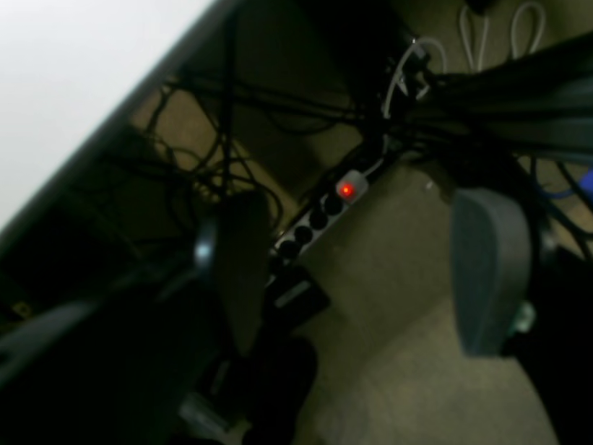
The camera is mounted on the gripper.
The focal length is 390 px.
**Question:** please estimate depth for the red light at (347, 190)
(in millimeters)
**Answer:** It's about 749 millimeters away.

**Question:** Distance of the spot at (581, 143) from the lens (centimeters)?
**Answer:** Looks like 19.9 centimeters.

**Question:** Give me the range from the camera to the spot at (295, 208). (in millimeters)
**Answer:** I'd estimate 861 millimeters.

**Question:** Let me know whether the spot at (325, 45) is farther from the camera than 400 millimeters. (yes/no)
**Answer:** yes

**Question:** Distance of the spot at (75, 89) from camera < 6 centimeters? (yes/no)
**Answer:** no

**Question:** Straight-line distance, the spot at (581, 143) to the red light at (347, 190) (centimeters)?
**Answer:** They're about 55.3 centimeters apart.

